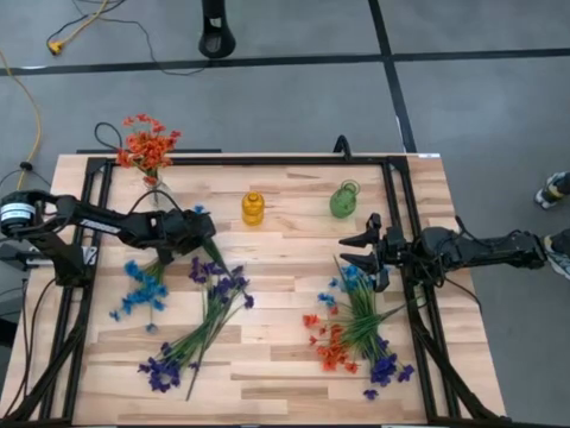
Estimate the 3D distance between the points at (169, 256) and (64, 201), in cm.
36.0
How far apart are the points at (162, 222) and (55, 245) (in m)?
0.23
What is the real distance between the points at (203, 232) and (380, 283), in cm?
44.1
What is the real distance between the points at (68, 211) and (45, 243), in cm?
12.6
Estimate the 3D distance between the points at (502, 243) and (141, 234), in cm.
81.9
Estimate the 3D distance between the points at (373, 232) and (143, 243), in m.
0.53
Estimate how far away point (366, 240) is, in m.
0.89
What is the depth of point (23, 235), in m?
0.69
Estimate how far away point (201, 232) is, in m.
0.98
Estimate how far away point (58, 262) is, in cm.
87.3
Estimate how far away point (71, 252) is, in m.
0.90
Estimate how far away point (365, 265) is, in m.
0.86
